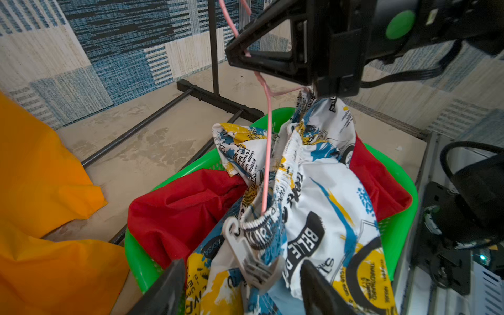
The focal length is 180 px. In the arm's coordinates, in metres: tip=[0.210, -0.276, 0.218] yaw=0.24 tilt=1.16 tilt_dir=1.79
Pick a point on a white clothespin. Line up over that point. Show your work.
White clothespin: pixel (254, 269)
Where the gripper would land: (242, 265)
Offset right in the image: about 0.009 m
Offset up in the image: about -0.002 m
Image right, in the arm's axes = (cos(yaw), sin(yaw)) = (cos(0.24), sin(0.24)) = (0.971, 0.238)
Image up, in the arm's axes = (-sin(yaw), cos(yaw)) = (-0.238, 0.971)
Move = offset right * image right + offset up * image up = 0.009 * (0.971, 0.238) + (-0.002) * (-0.238, 0.971) = (0.009, 0.000) m
Target = tip + move = (0.210, -0.276) + (0.009, 0.000) = (0.219, -0.276) m
Distance to move = sqrt(0.009^2 + 0.000^2) = 0.009 m
Lined up already (within 0.02 m)? 0.009 < 0.02, so yes
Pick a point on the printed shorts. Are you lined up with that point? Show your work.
Printed shorts: pixel (313, 190)
Where the gripper would land: (242, 265)
Offset right in the image: about 0.076 m
Offset up in the image: about 0.068 m
Image right, in the arm's axes = (cos(yaw), sin(yaw)) = (cos(0.24), sin(0.24)) = (0.971, 0.238)
Image up, in the arm's axes = (-sin(yaw), cos(yaw)) = (-0.238, 0.971)
Move = offset right * image right + offset up * image up = 0.076 * (0.971, 0.238) + 0.068 * (-0.238, 0.971) = (0.058, 0.084) m
Target = tip + move = (0.210, -0.276) + (0.058, 0.084) = (0.268, -0.192) m
Distance to move = sqrt(0.058^2 + 0.084^2) = 0.102 m
Lined up (within 0.02 m)? 0.102 >= 0.02, so no
